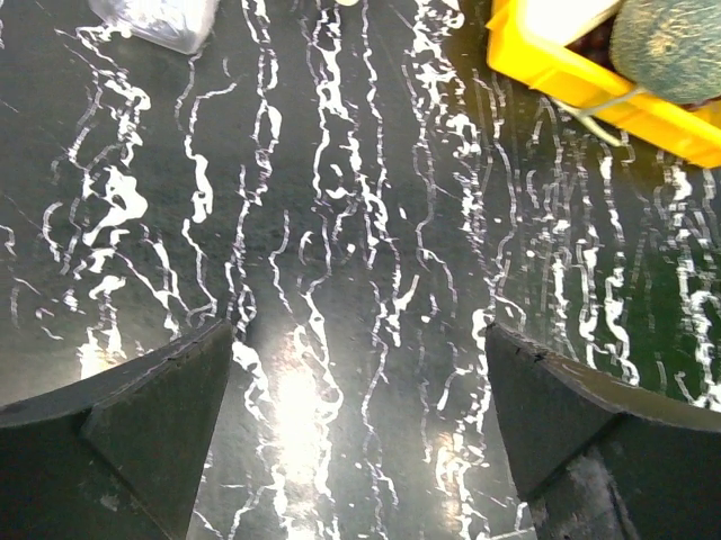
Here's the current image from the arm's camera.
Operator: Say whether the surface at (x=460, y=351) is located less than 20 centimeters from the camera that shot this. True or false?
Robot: false
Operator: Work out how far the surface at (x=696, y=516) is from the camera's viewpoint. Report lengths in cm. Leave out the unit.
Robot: 5.8
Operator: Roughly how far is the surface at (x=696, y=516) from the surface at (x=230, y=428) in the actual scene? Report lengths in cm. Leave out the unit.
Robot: 30.6
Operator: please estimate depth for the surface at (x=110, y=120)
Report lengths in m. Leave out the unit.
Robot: 0.315
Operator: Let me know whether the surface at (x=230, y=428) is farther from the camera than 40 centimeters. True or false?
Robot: false
